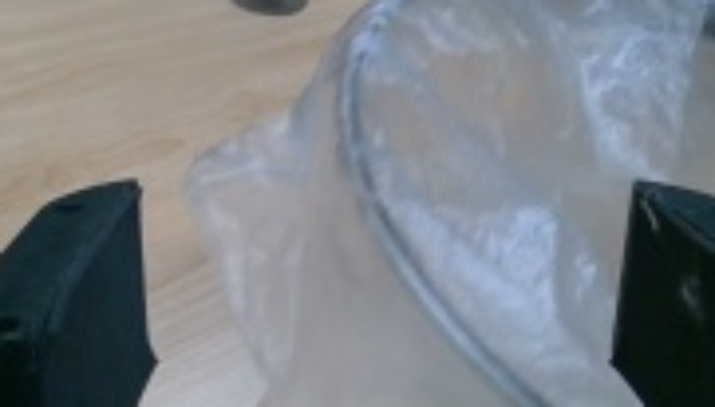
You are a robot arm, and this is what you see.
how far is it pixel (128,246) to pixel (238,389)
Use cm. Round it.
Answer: ~21 cm
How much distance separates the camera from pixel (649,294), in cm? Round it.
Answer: ~10 cm
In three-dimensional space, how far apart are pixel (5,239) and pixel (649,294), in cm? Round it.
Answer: ~27 cm
